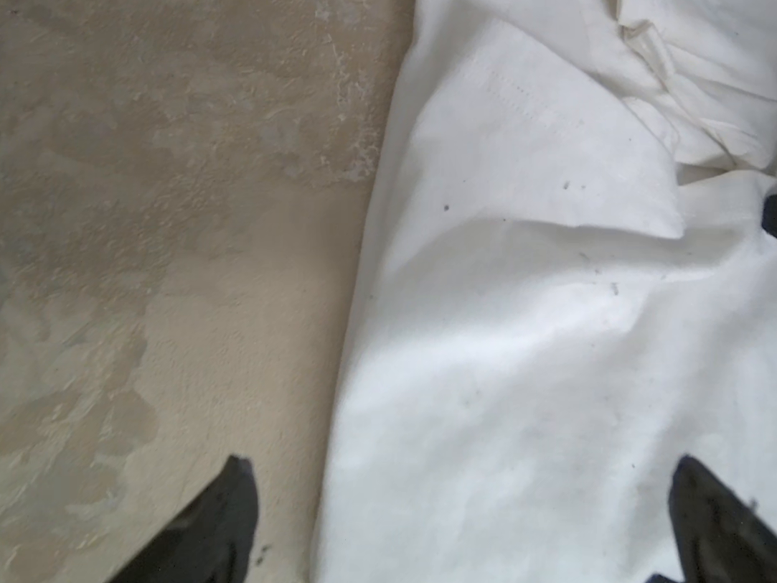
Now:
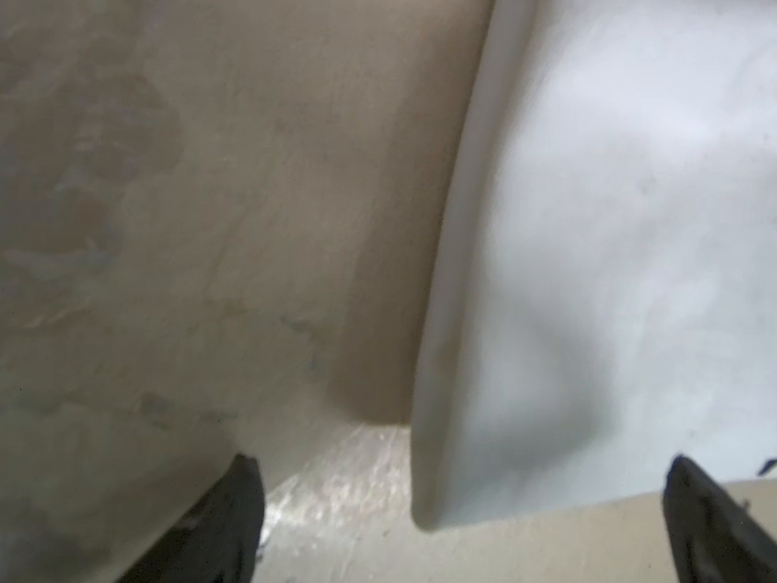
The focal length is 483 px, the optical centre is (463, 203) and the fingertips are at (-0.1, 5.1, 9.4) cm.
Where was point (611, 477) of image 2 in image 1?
out of view
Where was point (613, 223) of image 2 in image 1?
[437, 436]
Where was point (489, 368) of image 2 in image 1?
[329, 566]
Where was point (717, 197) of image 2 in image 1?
[548, 388]
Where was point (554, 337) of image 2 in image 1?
[382, 534]
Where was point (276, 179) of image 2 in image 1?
[215, 434]
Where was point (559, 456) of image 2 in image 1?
out of view
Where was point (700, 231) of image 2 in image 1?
[523, 425]
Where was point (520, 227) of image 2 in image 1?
[354, 458]
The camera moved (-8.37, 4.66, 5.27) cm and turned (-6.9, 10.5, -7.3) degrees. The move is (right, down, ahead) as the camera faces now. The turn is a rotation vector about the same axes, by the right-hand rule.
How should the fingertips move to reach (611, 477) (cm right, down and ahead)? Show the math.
Same point in image 1: out of view, so can't triangulate
Depth ≈ 11.1 cm
Right of the camera ≈ 3.4 cm
Down from the camera ≈ 5.9 cm
From the fingertips = (right, down, depth) - fingertips = (3.4, 5.9, 11.1) - (-0.1, 5.1, 9.4) = (3.5, 0.8, 1.7) cm
Is that point where the fingertips would close? maybe
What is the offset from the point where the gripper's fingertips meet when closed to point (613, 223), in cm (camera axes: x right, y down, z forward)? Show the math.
Same point in image 1: (437, 436)
Lens distortion: small
Corrected for the turn = (437, 436) rotated by (6.9, -10.5, 7.3) degrees = (324, 363)
Shift in x = 324 - 613 = -289 px
Pixels from centre = 324 - 463 = -139 px
Depth = (focal length * move right - pixels from centre * move ahead) / shift = (483 * (-8.37) - (-139) * 5.27) / (-289) = (-4042.71 - (-732.53)) / (-289) = -3310.18 / (-289) = 11.5 cm
Right of the camera = (x - centre x) * depth / focal length = (613 - 463) * 11.5 / 483 = 3.6 cm
Down from the camera = (y - centre y) * depth / focal length = (223 - 203) * 11.5 / 483 = 0.5 cm
From the fingertips = (right, down, depth) - fingertips = (3.6, 0.5, 11.5) - (-0.1, 5.1, 9.4) = (3.7, -4.6, 2.1) cm
Is that point where the fingertips would close? no
